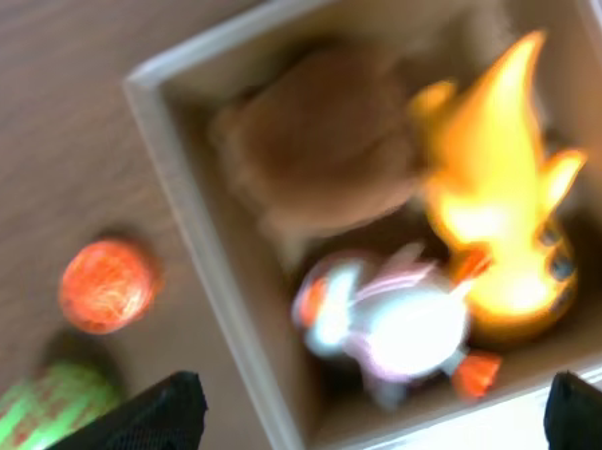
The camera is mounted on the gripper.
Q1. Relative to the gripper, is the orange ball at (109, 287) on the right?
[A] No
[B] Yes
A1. A

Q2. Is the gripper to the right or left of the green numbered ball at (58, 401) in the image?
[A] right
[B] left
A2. A

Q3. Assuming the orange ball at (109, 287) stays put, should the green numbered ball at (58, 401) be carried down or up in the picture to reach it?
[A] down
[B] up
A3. B

